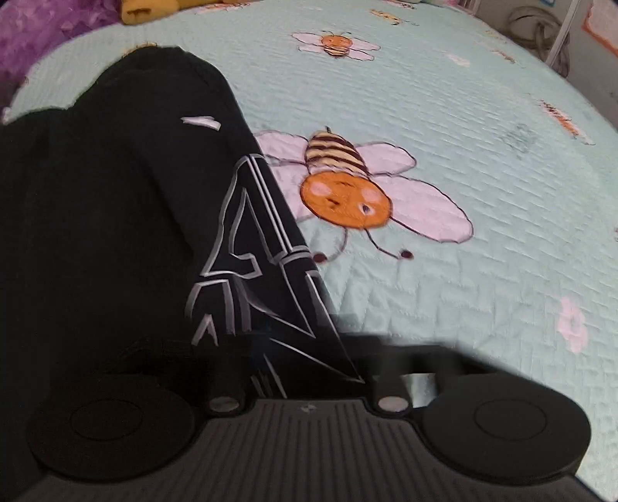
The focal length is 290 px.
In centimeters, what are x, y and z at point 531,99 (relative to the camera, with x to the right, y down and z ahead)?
(46.2, -32.2, 40.4)

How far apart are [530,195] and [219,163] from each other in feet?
1.047

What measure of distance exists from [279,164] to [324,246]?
0.294 ft

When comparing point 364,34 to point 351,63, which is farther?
point 364,34

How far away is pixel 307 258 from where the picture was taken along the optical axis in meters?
0.171

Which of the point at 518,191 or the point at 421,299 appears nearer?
the point at 421,299

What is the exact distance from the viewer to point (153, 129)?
0.207m

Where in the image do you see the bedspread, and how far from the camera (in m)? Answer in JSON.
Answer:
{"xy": [464, 116], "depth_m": 0.311}

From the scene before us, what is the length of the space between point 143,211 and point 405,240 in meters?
0.193

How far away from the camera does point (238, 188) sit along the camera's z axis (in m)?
0.193

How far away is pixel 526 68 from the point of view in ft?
1.780

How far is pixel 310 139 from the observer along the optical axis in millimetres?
258

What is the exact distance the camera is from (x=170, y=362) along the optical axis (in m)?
0.076

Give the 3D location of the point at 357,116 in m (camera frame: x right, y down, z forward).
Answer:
(0.049, -0.147, 0.283)

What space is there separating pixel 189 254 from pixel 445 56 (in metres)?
0.584

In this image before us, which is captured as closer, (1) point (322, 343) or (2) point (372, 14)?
(1) point (322, 343)

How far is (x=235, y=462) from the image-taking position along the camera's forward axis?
44mm

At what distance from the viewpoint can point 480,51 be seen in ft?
1.679
